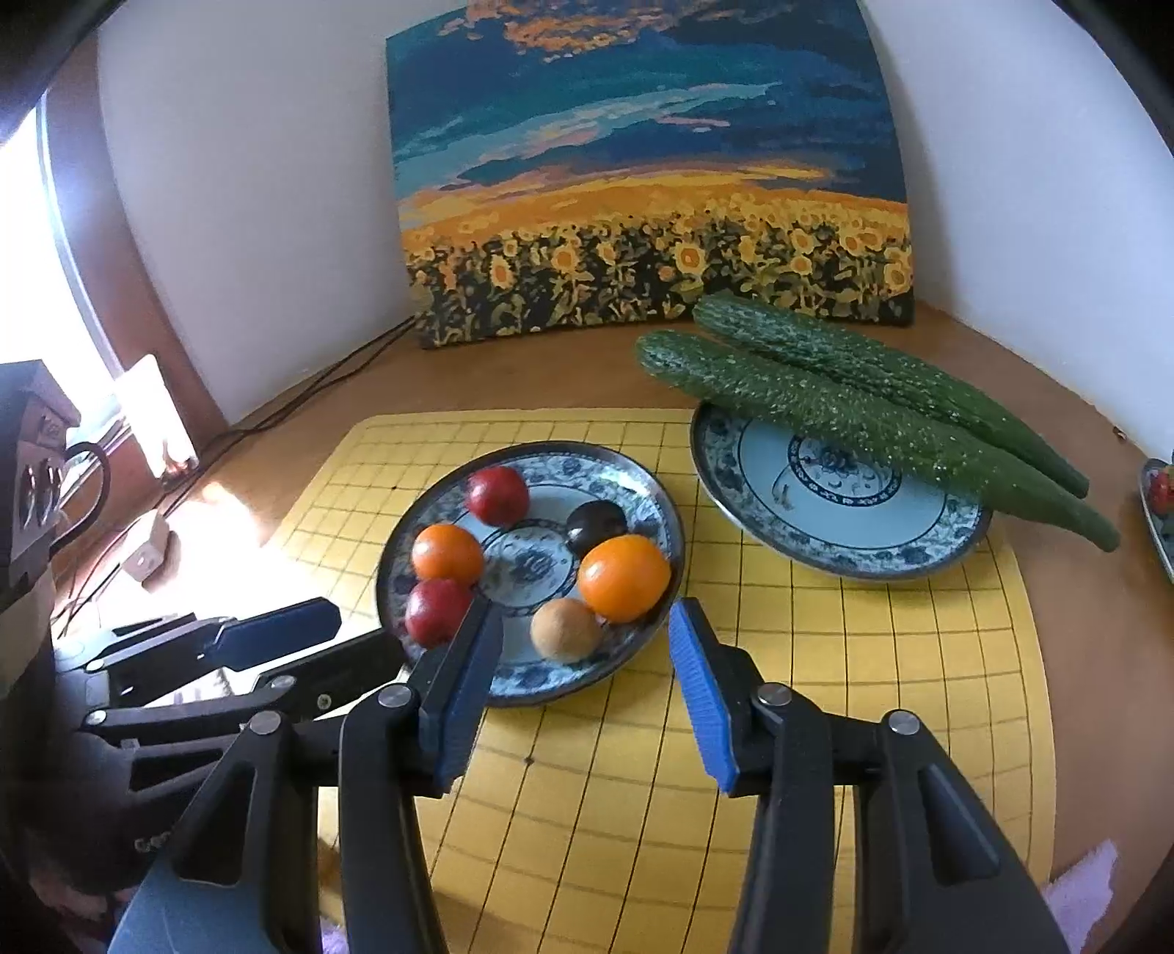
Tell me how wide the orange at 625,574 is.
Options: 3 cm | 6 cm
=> 3 cm
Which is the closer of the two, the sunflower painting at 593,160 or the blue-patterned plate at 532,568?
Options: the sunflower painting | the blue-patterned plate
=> the blue-patterned plate
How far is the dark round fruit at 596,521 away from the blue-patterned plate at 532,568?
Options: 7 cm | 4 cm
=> 4 cm
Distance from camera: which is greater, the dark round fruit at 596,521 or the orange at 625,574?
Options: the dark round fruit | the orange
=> the dark round fruit
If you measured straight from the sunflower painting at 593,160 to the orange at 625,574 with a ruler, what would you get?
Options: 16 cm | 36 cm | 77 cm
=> 36 cm
